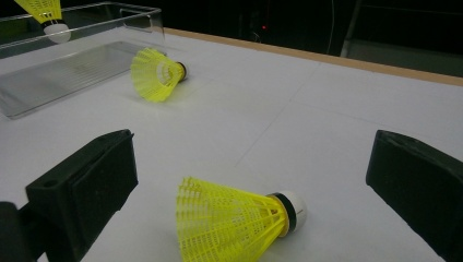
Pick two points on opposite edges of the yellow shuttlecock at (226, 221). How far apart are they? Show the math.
Real size ≈ 7.8 cm
Endpoints: (176, 218), (298, 227)
Size in the image = √((298 - 176)² + (227 - 218)²) = 122 px
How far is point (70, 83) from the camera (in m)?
0.306
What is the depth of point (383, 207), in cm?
17.7
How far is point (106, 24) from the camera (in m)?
0.312
